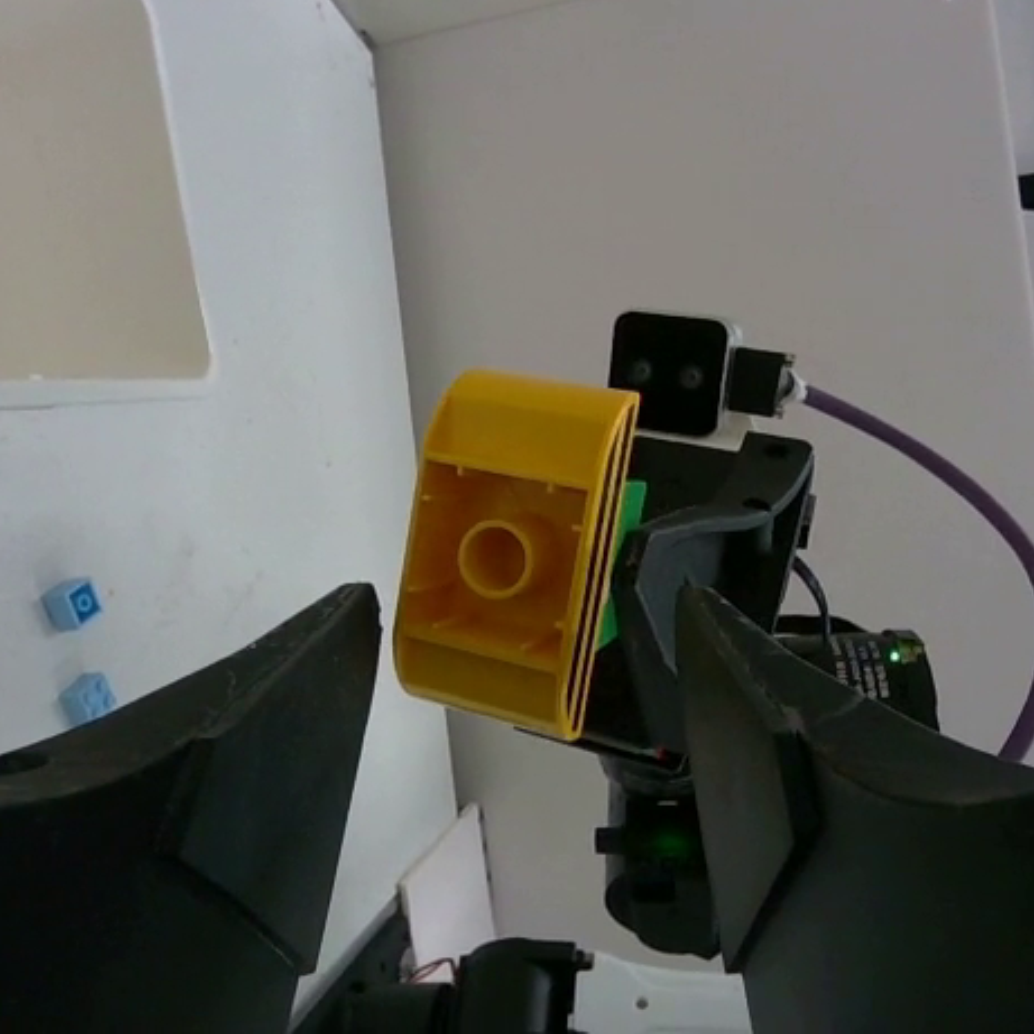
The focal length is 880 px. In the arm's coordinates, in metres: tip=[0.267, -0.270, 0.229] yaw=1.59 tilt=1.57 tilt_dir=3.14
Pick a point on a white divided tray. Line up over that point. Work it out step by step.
White divided tray: at (21, 265)
Spot straight below the gripper: (494, 609)
Gap right in the picture ≈ 0.013 m, ignoring height (the point only appears left of the landing spot because of the viewpoint)
Gap up in the picture ≈ 0.175 m
Picture right, in the arm's axes = (cos(yaw), sin(yaw)) = (cos(1.59), sin(1.59)) = (-0.019, 1.000)
Picture up, in the arm's axes = (-sin(yaw), cos(yaw)) = (-1.000, -0.019)
Move = gap right × picture right + gap up × picture up = 0.013 × (-0.019, 1.000) + 0.175 × (-1.000, -0.019) = (-0.175, 0.010) m
Target = tip + move = (0.267, -0.270) + (-0.175, 0.010) = (0.092, -0.260) m
Distance to move = √((-0.175)² + 0.010²) = 0.175 m
Lined up before moving (within 0.02 m)? 0.175 ≥ 0.02, so no
